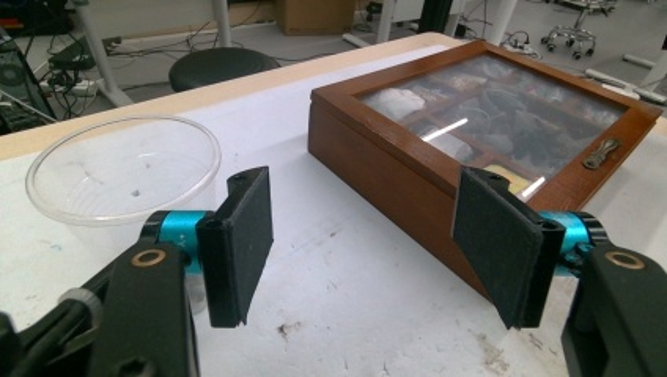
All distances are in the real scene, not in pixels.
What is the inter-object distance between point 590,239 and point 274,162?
0.812 ft

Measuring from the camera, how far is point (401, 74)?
32.0 cm

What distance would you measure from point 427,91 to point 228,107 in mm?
201

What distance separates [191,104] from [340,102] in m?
0.20

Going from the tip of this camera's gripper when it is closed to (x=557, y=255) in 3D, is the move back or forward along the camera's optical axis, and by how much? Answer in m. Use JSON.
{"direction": "back", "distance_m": 0.039}

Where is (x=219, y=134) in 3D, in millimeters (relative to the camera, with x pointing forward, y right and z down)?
(321, -108, -51)

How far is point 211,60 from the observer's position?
38.22 inches

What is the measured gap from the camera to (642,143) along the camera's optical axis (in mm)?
386

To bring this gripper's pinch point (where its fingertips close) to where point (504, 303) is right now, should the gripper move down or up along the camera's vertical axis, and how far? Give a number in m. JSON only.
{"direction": "down", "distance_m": 0.026}

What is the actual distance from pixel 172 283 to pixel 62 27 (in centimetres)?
270.4

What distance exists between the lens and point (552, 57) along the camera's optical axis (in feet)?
8.50

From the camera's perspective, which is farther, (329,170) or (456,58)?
(456,58)

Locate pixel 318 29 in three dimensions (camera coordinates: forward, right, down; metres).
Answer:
(2.465, -0.110, -1.156)

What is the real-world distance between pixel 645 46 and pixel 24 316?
4.16 metres

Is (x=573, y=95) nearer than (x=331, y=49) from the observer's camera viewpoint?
Yes

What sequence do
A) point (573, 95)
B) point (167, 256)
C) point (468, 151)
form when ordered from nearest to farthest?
point (167, 256)
point (468, 151)
point (573, 95)

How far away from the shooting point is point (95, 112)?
1.49 m

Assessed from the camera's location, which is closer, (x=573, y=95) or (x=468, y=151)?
(x=468, y=151)

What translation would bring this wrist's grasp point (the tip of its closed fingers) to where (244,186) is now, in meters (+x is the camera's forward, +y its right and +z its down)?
(-0.020, -0.034, -0.003)

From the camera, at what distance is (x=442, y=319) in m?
0.20

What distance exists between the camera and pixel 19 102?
1.16m

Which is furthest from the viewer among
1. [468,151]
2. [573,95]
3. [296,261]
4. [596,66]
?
[596,66]

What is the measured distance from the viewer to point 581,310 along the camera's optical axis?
0.07 metres

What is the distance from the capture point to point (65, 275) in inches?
7.89

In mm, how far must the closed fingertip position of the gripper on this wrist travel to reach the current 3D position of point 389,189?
136

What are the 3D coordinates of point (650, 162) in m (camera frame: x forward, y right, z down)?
(0.357, 0.333, -0.027)

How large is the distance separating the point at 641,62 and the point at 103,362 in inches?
143.92
